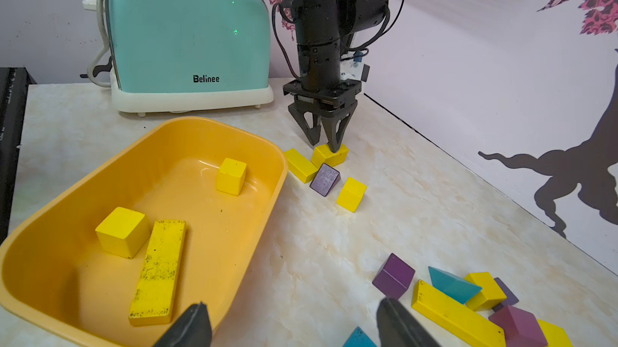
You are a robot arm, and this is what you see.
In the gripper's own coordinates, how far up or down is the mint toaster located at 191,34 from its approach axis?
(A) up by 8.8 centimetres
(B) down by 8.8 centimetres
A
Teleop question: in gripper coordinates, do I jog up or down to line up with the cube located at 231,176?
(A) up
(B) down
B
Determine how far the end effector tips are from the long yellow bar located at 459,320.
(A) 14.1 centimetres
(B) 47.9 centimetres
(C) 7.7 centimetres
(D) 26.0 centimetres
D
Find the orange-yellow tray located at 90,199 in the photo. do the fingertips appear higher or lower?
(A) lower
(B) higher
A
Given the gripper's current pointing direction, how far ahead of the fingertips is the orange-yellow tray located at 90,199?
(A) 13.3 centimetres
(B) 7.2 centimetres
A
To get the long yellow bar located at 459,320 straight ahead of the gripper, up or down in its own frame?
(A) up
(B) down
B
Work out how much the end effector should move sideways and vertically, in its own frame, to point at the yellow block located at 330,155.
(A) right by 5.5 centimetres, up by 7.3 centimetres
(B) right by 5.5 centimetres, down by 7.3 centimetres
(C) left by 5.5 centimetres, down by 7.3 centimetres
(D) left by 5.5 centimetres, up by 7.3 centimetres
B
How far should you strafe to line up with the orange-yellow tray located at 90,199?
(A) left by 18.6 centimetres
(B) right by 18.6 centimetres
A
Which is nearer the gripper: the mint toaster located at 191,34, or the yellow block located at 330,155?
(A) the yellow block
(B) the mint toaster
A
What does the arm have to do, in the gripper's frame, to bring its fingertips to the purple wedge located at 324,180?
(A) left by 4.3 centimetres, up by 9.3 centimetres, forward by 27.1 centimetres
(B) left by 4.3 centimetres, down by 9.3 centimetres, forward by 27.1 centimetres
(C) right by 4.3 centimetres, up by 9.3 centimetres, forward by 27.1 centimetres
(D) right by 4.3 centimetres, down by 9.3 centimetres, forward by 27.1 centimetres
D
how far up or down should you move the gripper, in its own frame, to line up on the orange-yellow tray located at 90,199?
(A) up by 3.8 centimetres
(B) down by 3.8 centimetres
B
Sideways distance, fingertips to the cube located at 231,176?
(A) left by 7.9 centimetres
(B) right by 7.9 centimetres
A
